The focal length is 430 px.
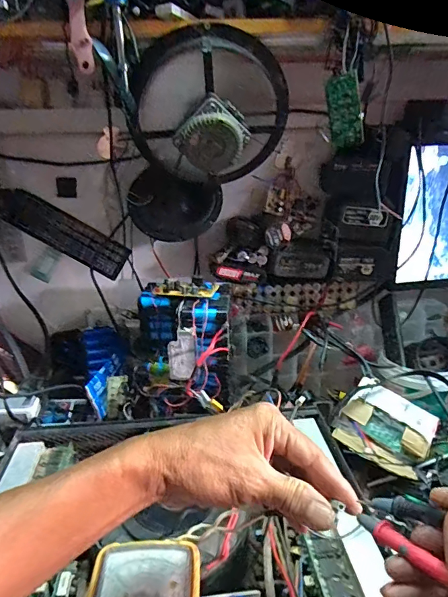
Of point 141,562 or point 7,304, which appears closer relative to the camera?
point 141,562

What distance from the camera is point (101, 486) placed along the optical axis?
278 millimetres

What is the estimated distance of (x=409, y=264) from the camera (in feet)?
2.683

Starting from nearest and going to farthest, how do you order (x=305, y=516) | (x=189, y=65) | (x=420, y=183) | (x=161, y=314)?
(x=305, y=516)
(x=189, y=65)
(x=161, y=314)
(x=420, y=183)

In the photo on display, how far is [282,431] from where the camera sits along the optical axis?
31.8cm

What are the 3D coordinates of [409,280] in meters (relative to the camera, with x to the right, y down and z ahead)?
(0.355, -0.035, 0.822)

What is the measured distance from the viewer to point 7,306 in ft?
2.591

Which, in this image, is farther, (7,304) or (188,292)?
(7,304)

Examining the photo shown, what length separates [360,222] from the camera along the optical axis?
2.549 ft

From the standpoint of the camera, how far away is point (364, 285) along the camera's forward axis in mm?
830

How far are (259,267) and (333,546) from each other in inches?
18.39

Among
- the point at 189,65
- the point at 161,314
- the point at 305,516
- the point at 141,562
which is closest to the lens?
the point at 305,516

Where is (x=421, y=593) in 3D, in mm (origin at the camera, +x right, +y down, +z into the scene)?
(114, 170, 247)

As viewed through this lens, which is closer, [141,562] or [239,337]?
[141,562]

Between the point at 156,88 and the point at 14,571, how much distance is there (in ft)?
1.838

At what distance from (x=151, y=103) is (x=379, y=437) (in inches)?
24.02

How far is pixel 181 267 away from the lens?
844mm

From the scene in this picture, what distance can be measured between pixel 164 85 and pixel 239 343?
1.492 ft

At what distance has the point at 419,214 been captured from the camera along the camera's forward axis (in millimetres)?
780

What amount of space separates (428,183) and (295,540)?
2.106ft

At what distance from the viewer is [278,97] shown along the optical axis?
634 mm

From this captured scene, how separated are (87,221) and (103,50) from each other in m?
0.339

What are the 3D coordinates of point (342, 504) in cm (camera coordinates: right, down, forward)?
(8.3, 14.5, 30.1)
